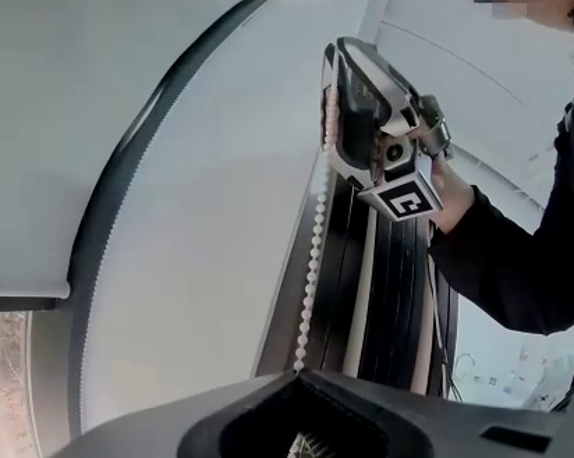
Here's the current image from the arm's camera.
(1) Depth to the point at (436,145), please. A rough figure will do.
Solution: 0.19 metres
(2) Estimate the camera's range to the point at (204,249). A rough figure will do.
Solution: 0.24 metres
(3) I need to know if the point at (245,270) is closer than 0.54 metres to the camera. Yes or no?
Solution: yes
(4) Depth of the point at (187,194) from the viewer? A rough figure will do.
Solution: 0.27 metres
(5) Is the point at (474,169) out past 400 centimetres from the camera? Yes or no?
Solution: no
